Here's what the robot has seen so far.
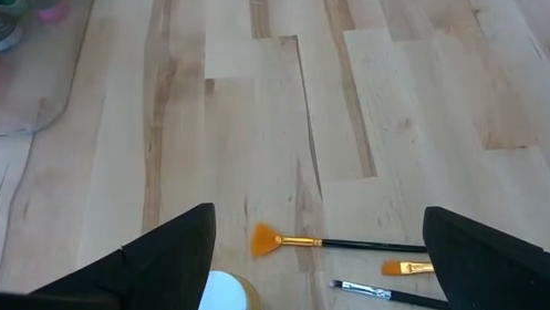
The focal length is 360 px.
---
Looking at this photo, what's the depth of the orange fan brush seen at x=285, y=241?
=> About 24.5 cm.
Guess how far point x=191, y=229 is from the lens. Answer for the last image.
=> About 8.8 cm.
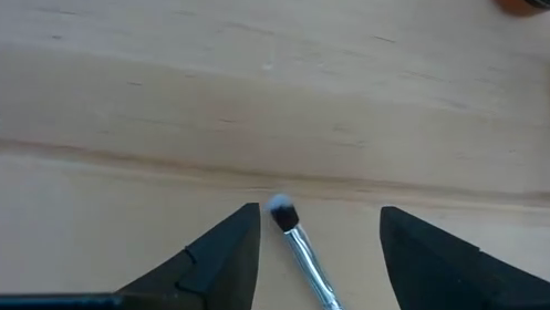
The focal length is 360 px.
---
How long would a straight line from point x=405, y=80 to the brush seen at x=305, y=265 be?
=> About 7.9 cm.
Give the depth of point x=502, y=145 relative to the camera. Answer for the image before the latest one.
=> About 27.3 cm.
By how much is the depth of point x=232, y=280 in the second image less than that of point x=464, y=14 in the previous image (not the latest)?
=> 26.9 cm.
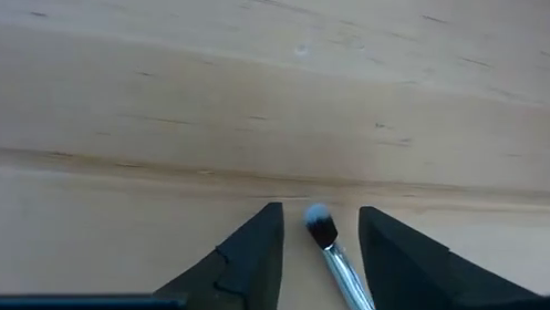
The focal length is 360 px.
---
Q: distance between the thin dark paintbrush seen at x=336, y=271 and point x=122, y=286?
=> About 6.0 cm.
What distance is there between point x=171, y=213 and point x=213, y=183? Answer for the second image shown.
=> About 1.7 cm.
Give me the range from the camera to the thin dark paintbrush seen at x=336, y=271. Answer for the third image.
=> About 10.8 cm.
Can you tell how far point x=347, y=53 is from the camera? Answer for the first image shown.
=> About 32.7 cm.
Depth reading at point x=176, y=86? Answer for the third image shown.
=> About 9.2 cm.
